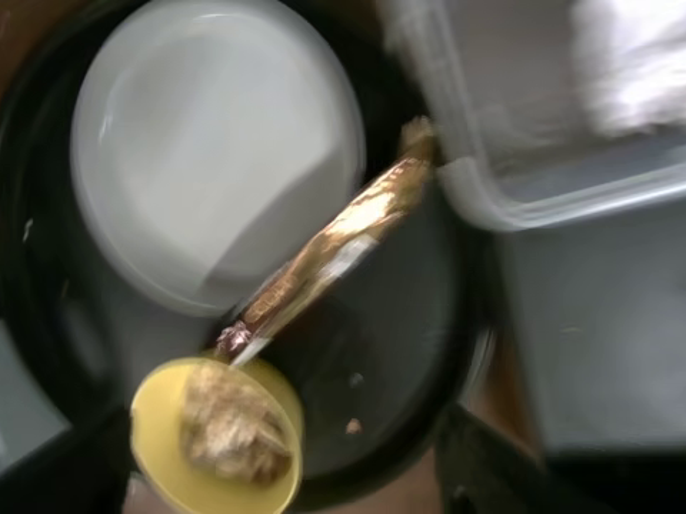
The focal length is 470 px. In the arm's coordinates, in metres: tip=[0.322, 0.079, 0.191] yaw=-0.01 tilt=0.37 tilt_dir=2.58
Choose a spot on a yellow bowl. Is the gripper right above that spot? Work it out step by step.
Yellow bowl: pixel (200, 493)
Going straight down, the gripper lands at: (386, 241)
Gap right in the picture: about -0.113 m
Gap up in the picture: about -0.182 m
Picture right, in the arm's axes = (cos(yaw), sin(yaw)) = (cos(-0.01), sin(-0.01)) = (1.000, -0.010)
Picture up, in the arm's axes = (-sin(yaw), cos(yaw)) = (0.010, 1.000)
Move = gap right * picture right + gap up * picture up = -0.113 * (1.000, -0.010) + (-0.182) * (0.010, 1.000) = (-0.115, -0.181) m
Goal = tip + move = (0.322, 0.079) + (-0.115, -0.181) = (0.207, -0.102) m
Distance to move = sqrt((-0.115)^2 + (-0.181)^2) = 0.214 m
Lined up (within 0.02 m)? 0.214 >= 0.02, so no
